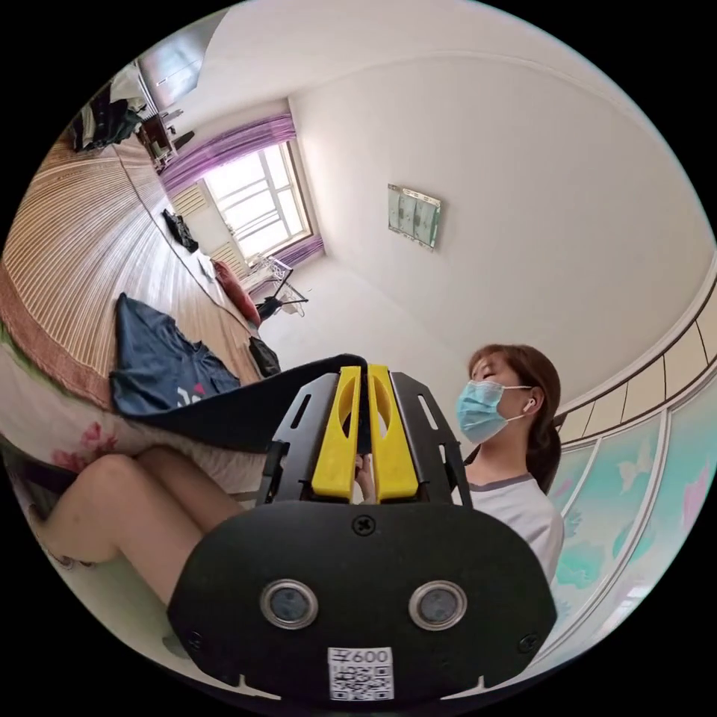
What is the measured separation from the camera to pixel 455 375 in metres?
3.701

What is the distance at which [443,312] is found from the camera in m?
3.473

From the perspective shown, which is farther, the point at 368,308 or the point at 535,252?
the point at 368,308

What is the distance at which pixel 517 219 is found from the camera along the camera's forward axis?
157.0cm

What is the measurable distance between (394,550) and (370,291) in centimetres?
496.0

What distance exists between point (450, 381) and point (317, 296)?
348.6 cm

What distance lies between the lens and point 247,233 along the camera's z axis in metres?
3.975

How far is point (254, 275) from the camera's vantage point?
391.6cm

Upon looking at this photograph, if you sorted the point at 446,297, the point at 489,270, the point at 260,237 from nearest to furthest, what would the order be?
the point at 489,270 < the point at 446,297 < the point at 260,237

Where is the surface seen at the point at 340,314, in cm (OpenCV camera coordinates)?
(-45.3, -107.5, 449.2)

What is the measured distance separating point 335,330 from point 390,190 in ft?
9.153

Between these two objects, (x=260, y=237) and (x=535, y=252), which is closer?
(x=535, y=252)

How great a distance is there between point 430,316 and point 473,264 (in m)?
1.452

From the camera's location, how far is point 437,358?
3.863 meters

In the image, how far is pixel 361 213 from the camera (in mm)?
3432

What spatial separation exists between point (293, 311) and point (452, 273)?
3141mm

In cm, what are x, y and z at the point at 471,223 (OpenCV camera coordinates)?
(136.9, -174.0, 206.8)

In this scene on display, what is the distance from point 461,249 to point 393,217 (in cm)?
123.9

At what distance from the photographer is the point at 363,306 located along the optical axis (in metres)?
4.528

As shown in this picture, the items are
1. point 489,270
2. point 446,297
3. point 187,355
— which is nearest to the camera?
point 187,355

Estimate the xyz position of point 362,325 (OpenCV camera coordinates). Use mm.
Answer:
(30, -812, 4332)

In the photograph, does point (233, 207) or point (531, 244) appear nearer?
point (531, 244)

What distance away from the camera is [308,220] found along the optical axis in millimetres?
4610
